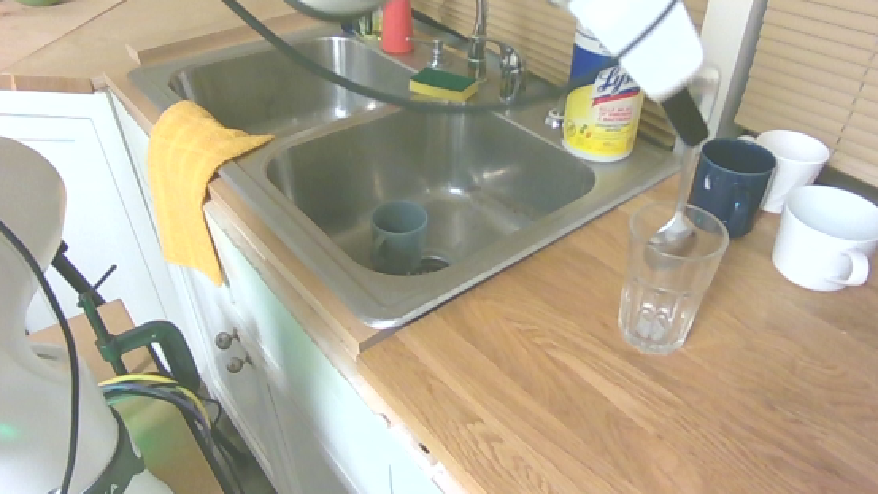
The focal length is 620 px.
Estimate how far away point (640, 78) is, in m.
0.337
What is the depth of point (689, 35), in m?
0.325
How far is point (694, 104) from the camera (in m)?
0.435
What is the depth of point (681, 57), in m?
0.331
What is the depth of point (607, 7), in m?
0.324
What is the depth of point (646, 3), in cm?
32.0
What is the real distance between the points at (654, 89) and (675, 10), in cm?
4.3
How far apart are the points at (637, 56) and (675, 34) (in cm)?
2.1
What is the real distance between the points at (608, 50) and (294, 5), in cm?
20.8
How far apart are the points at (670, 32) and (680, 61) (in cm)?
1.6
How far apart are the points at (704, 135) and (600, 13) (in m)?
0.173
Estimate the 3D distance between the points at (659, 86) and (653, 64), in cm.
1.5
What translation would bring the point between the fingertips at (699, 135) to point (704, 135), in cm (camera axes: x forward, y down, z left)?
-0.8, 0.1, 0.0
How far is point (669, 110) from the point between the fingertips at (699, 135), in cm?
4.3
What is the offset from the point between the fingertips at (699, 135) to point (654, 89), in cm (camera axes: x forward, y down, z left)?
-11.7, -0.9, 7.3
